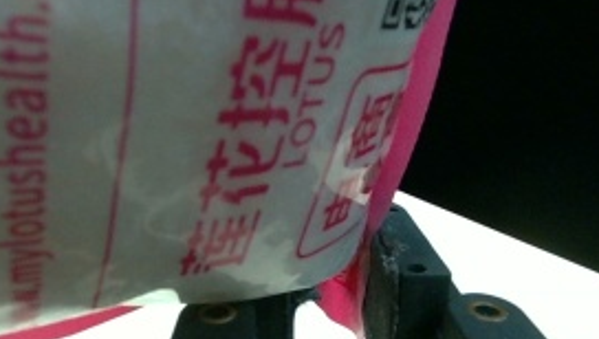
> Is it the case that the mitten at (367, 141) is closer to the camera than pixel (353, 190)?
Not found
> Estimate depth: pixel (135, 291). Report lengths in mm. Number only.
64
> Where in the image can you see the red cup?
Not found
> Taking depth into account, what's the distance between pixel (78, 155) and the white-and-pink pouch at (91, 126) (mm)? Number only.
4
